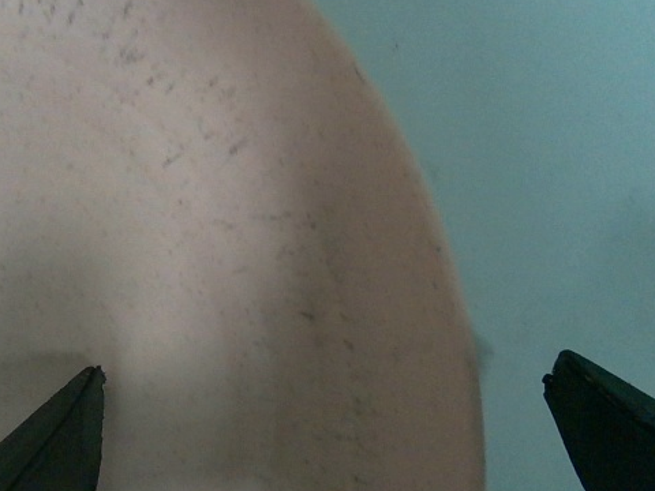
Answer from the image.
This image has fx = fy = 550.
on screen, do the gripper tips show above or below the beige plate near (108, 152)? below
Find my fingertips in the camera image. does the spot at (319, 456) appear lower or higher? lower
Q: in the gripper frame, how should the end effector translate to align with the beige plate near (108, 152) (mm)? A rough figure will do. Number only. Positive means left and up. 40, 30
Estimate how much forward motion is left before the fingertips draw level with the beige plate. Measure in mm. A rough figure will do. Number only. 34
